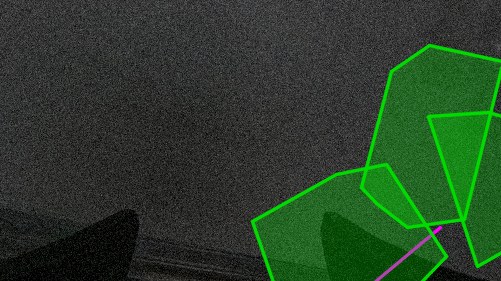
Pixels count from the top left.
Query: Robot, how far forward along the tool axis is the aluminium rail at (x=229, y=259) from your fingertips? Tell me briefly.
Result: 0.09 m or so.
